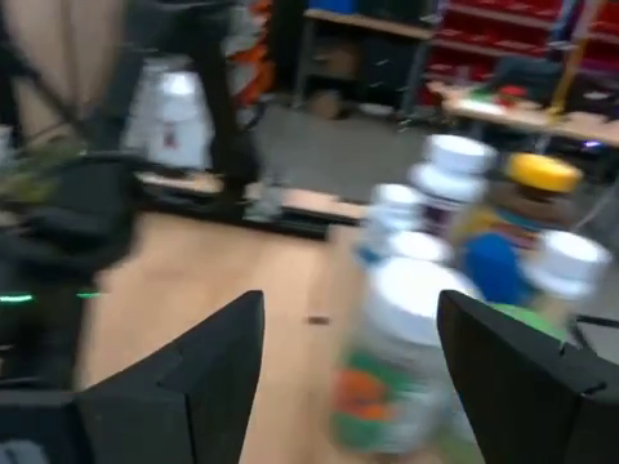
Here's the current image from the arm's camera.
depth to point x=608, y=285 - 243 cm
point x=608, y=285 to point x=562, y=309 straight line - 261 cm
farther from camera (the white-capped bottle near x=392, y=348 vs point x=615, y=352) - point x=615, y=352
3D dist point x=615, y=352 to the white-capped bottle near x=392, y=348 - 223 cm
